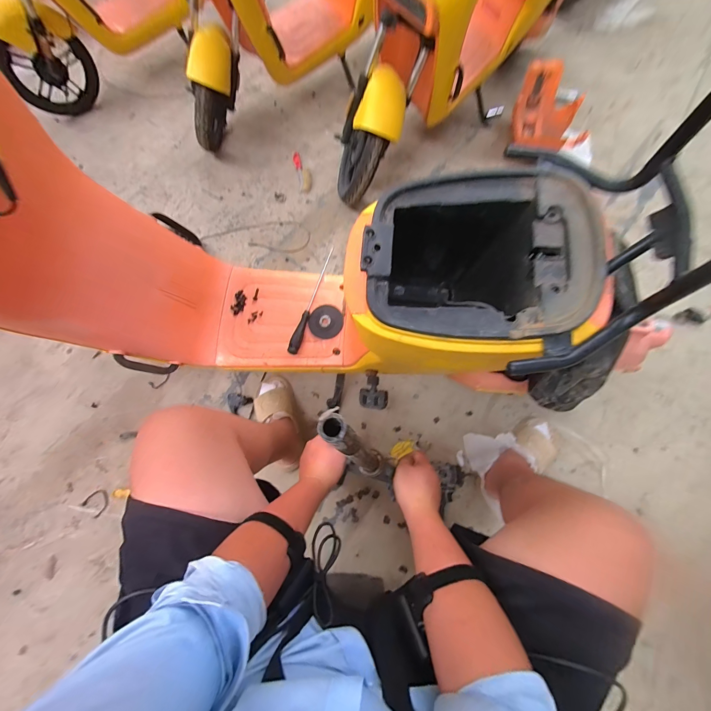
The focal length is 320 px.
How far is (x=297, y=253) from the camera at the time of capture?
1.25 metres

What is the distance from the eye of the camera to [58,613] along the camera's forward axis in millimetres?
805

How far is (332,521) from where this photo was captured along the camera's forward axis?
862 mm

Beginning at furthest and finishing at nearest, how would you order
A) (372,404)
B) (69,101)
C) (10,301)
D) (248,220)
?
(69,101)
(248,220)
(372,404)
(10,301)

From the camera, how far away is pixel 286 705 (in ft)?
0.85

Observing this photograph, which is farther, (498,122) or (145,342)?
(498,122)

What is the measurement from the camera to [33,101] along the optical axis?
5.077 feet

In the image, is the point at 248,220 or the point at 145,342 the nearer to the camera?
the point at 145,342

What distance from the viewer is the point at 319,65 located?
1.58 meters

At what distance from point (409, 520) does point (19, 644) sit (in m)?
1.06

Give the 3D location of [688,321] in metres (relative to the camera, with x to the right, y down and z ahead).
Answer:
(1.104, -0.114, 1.054)

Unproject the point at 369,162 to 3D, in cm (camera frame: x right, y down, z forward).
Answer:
(4.5, -64.2, 105.5)

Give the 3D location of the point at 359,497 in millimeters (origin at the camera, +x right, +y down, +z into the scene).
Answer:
(10, 395, 883)

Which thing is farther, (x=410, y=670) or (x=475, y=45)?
(x=475, y=45)

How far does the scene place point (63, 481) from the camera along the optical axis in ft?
2.97

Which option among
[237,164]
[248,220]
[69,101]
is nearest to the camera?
[248,220]

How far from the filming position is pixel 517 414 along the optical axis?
95.6cm

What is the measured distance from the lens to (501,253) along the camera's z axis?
1.737 feet

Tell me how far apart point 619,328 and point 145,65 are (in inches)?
102.66

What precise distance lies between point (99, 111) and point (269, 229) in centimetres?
132.4

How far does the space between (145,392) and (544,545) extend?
1104 millimetres

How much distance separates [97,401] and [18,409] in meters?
0.23

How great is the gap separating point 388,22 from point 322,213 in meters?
0.59
